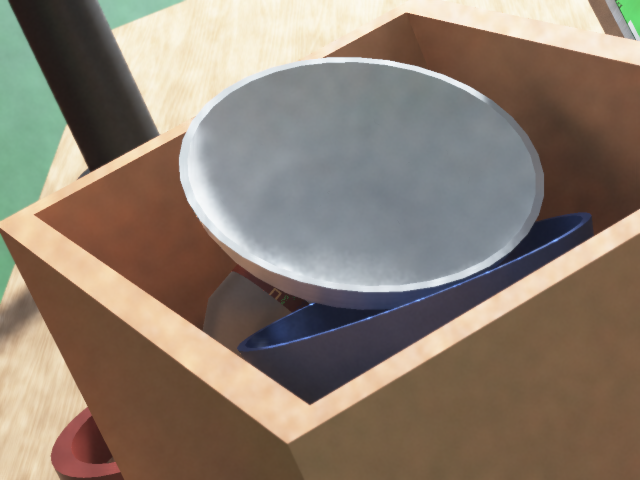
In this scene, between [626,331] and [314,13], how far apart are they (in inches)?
39.57

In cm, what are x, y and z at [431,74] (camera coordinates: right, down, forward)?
(4.2, -6.2, 76.8)

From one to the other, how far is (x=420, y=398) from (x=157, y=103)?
975mm

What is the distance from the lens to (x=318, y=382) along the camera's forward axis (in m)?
0.658

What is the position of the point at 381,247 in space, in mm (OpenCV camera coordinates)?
(22, 3, 740)

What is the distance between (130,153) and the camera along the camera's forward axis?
2.687ft

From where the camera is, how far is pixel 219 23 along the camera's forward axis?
163.7 centimetres

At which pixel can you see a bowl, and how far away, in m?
(360,180), 0.768 m

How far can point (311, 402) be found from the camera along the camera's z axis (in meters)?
0.669

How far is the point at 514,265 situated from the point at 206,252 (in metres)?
0.215

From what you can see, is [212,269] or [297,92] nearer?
[297,92]

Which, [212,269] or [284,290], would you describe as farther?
[212,269]

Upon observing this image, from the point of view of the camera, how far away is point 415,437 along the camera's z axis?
1.809 feet

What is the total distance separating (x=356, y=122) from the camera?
775mm

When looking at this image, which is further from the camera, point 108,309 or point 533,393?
point 108,309

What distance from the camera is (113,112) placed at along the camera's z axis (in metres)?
1.244

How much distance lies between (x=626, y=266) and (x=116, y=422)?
28.0cm

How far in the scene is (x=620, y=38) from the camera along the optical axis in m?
0.713
